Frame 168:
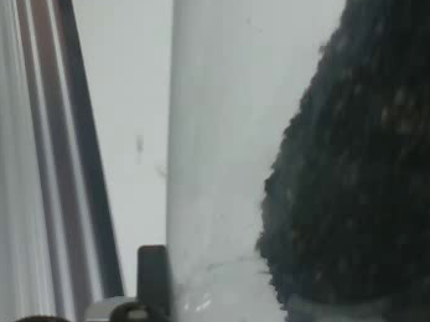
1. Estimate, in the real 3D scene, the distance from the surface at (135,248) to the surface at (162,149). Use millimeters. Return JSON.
{"result_mm": 63}
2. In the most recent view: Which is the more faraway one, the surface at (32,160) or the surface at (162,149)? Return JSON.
{"result": "surface at (32,160)"}
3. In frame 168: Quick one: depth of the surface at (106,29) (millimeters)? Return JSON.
{"result_mm": 552}
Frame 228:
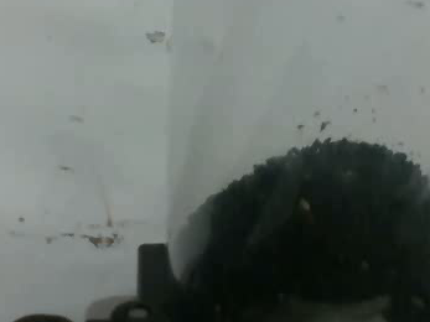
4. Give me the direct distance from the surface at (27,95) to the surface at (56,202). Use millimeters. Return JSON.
{"result_mm": 50}
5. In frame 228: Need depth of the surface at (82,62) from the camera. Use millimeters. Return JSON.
{"result_mm": 284}
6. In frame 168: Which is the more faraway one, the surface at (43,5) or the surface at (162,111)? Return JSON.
{"result": "surface at (43,5)"}
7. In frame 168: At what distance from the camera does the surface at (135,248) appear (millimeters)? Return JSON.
{"result_mm": 459}
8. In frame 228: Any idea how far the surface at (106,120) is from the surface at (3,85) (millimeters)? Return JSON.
{"result_mm": 42}
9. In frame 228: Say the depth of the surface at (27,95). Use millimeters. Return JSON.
{"result_mm": 271}
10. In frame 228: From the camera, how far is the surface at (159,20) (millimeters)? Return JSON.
{"result_mm": 304}
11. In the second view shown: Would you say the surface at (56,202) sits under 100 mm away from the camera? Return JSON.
{"result": false}
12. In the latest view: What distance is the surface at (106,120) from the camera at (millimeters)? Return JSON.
{"result_mm": 266}
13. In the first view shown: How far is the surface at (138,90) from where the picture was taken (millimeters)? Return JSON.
{"result_mm": 498}
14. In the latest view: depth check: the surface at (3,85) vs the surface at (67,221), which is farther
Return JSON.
{"result": "surface at (3,85)"}
